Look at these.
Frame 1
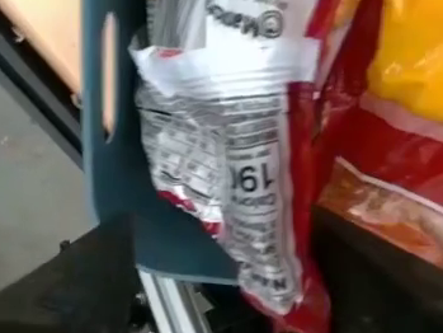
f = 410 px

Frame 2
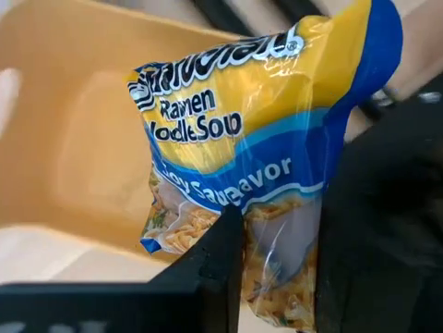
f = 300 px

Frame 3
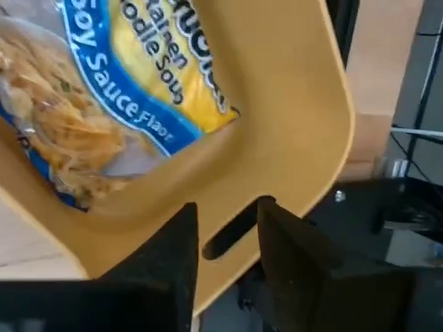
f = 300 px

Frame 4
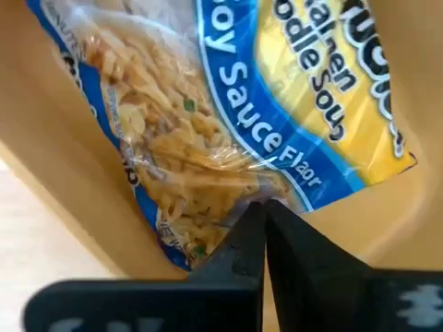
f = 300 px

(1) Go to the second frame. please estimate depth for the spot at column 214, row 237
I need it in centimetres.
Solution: About 7.8 cm.
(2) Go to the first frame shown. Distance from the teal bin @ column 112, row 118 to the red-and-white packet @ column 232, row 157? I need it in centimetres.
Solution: About 6.5 cm.
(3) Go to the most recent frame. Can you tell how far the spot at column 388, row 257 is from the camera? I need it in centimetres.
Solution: About 13.7 cm.
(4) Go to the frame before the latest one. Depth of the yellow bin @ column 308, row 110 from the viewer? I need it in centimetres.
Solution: About 14.9 cm.
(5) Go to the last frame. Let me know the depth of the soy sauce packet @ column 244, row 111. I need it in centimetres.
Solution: About 9.5 cm.
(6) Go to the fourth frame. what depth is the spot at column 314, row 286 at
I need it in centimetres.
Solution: About 5.7 cm.
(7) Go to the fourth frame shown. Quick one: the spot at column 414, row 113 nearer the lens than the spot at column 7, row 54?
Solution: No.
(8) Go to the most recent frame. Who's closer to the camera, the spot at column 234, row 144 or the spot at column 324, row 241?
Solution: The spot at column 324, row 241.
